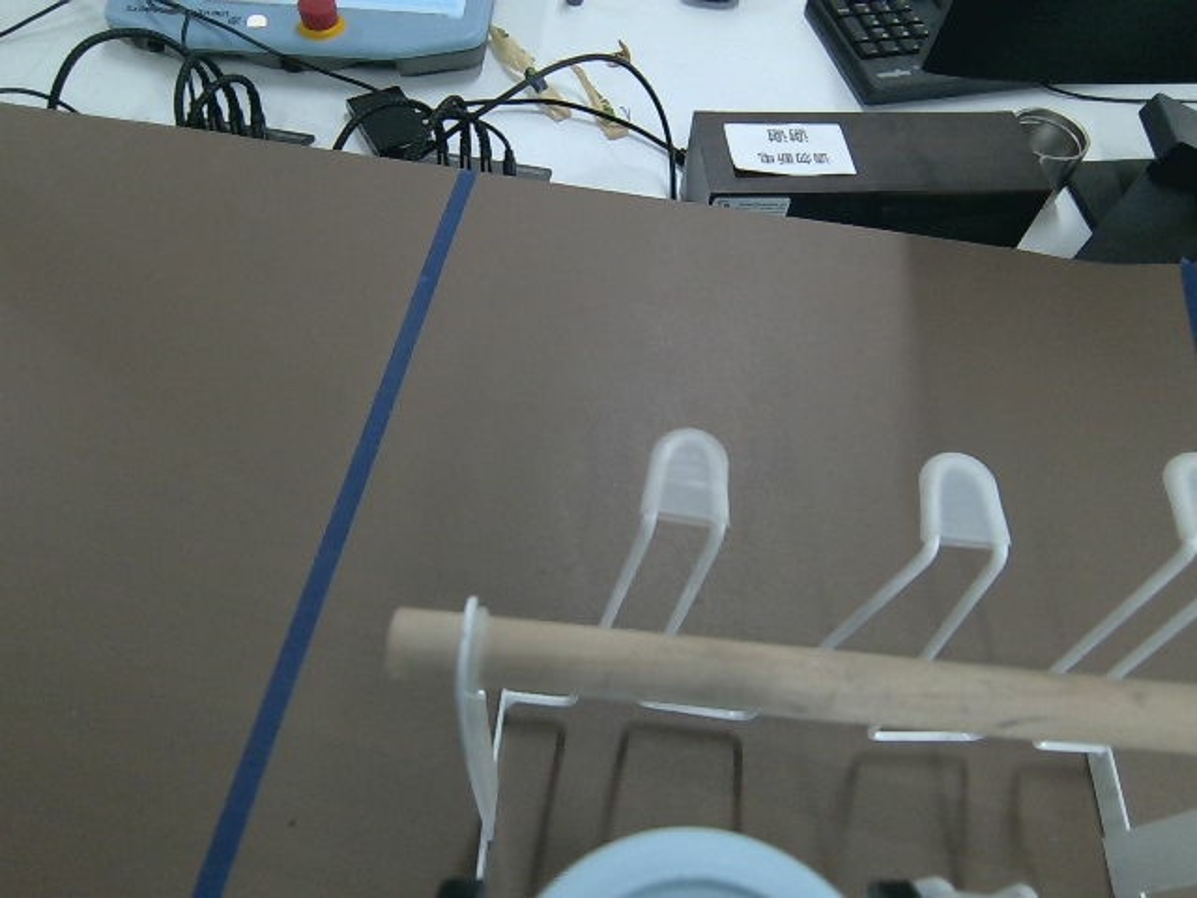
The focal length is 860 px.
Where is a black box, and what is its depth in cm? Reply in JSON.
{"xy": [958, 176], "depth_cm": 56.1}
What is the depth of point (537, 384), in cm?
41.1
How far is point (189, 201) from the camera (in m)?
0.461
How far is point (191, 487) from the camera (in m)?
0.372
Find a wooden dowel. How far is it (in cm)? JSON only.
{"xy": [533, 655], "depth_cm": 16.3}
